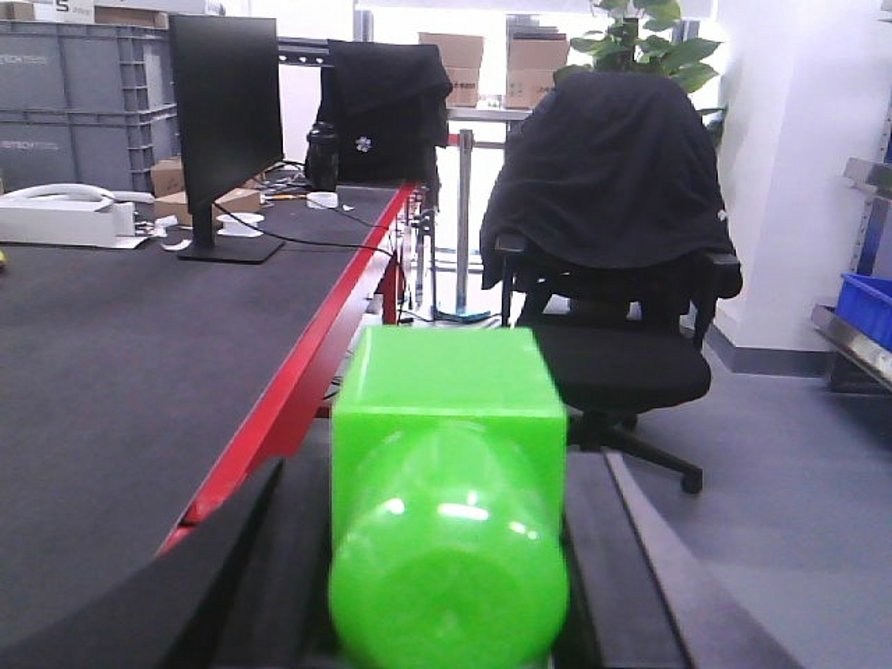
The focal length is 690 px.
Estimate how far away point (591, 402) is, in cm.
164.7
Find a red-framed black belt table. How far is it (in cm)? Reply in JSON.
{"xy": [127, 378], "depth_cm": 87.9}
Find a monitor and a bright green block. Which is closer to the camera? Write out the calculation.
Monitor: at (225, 126), depth ≈ 127.9 cm
Bright green block: at (449, 420), depth ≈ 9.2 cm
Compare the depths: 9.2 < 127.9
Answer: bright green block
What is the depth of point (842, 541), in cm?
177.2
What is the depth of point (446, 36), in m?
2.813
